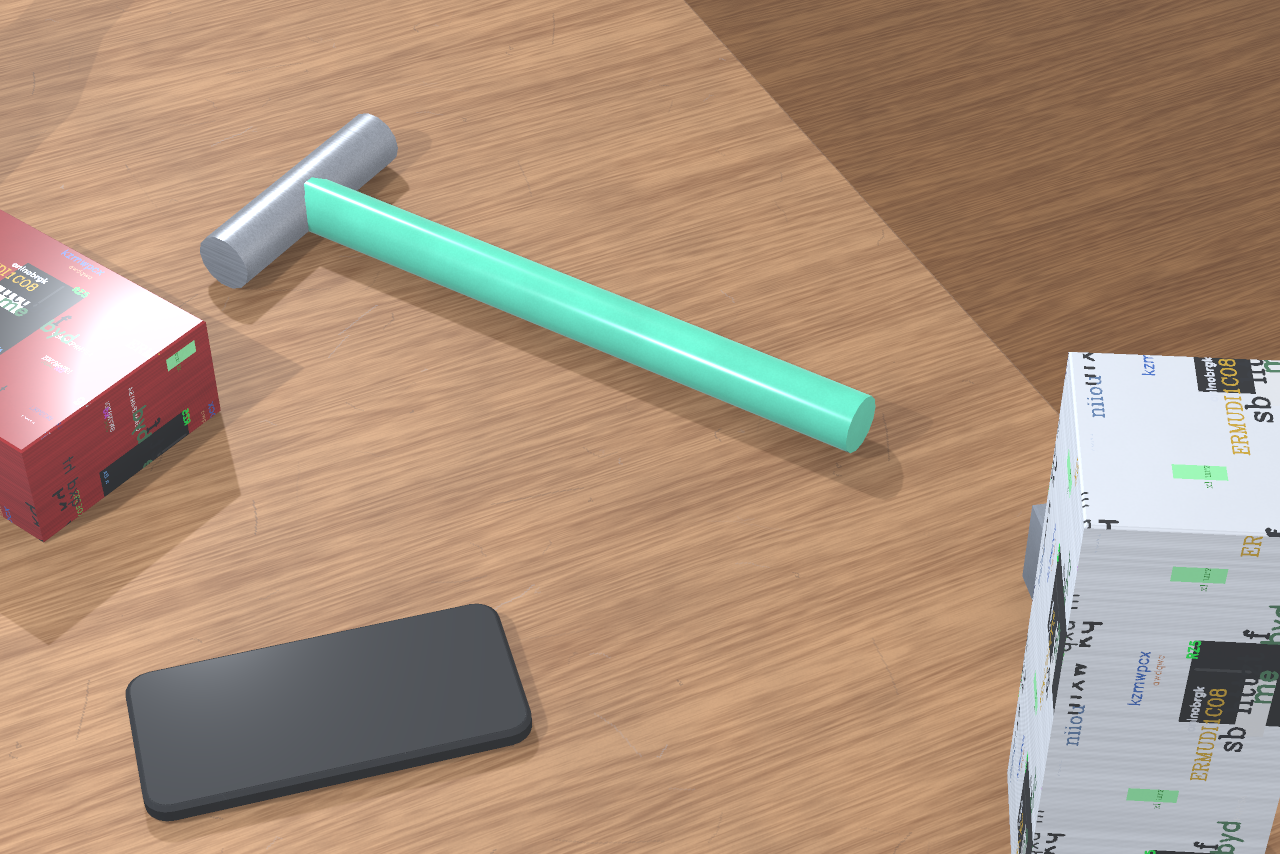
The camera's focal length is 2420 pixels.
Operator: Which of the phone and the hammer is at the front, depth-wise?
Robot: the phone
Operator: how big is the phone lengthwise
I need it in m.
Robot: 0.140 metres
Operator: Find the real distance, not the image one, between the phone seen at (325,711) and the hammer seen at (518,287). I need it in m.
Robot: 0.235 metres
